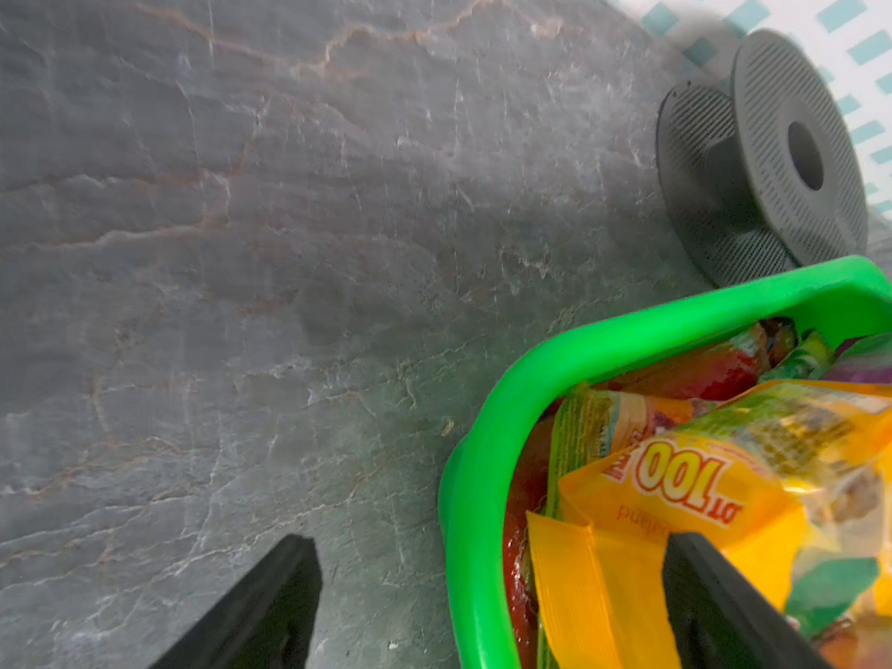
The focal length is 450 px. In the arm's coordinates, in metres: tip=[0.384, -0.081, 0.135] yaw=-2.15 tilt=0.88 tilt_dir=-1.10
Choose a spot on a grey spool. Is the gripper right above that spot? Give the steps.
Grey spool: pixel (757, 165)
Where the gripper would land: (337, 500)
Error right in the picture: about 0.249 m
Error up in the picture: about 0.195 m
Picture right, in the arm's axes = (cos(yaw), sin(yaw)) = (cos(-2.15), sin(-2.15)) = (-0.547, -0.837)
Picture up, in the arm's axes = (-sin(yaw), cos(yaw)) = (0.837, -0.547)
Move = error right * picture right + error up * picture up = 0.249 * (-0.547, -0.837) + 0.195 * (0.837, -0.547) = (0.027, -0.315) m
New position = tip + move = (0.384, -0.081) + (0.027, -0.315) = (0.411, -0.396) m
Distance to move = sqrt(0.027^2 + (-0.315)^2) = 0.316 m
Lined up (within 0.02 m)? 0.316 >= 0.02, so no
